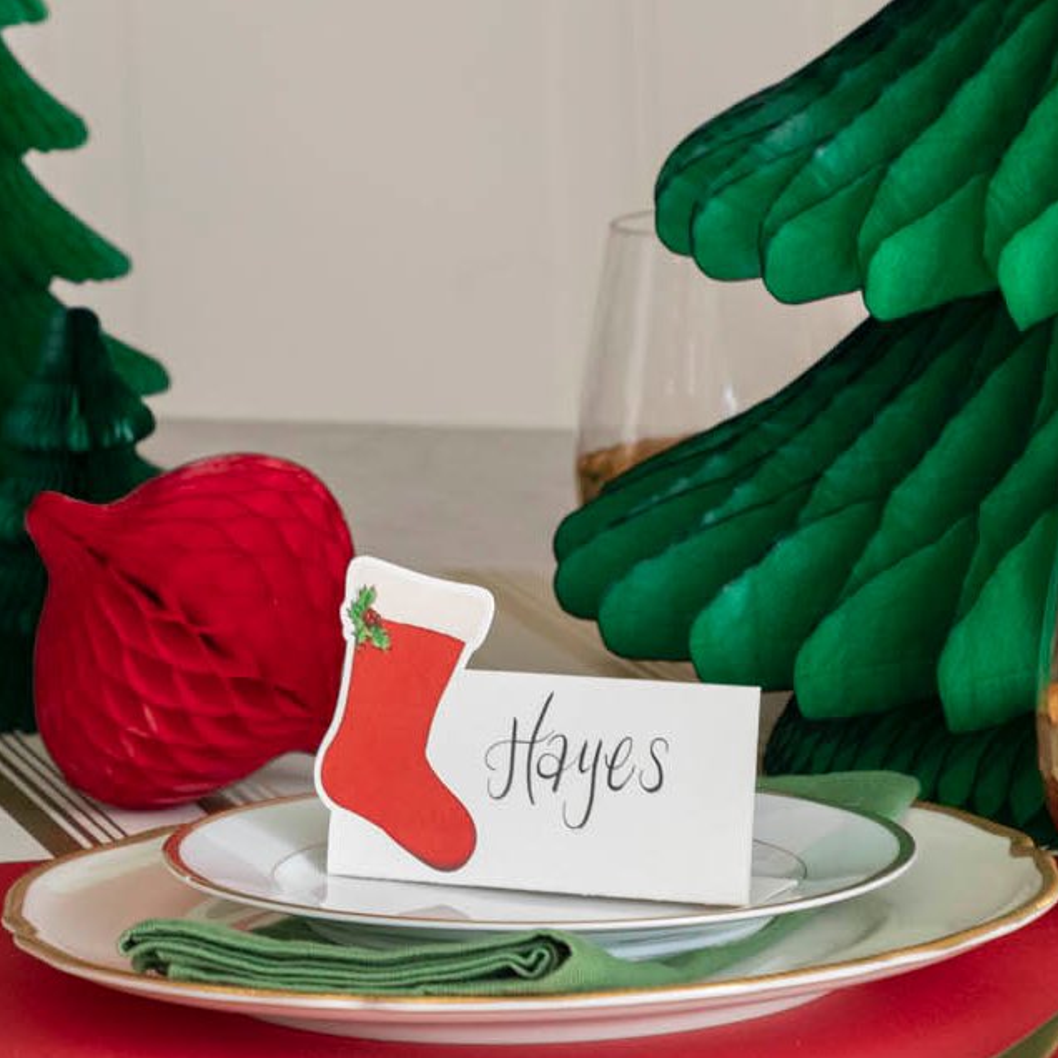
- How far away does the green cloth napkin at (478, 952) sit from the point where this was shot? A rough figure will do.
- 1.14 m
